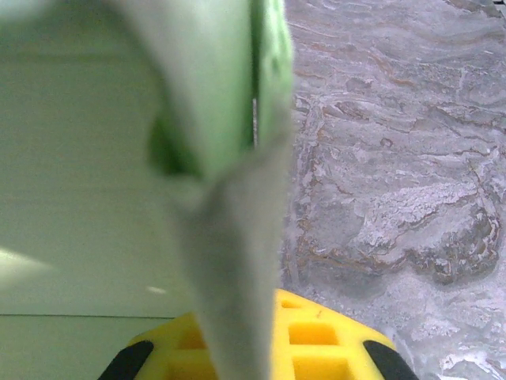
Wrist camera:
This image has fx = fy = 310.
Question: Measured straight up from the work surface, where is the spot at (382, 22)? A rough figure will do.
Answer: Its height is 0 centimetres.

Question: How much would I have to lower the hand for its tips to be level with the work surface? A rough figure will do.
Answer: The tips are 18 centimetres up.

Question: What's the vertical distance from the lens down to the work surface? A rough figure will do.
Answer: The camera is at 27 centimetres.

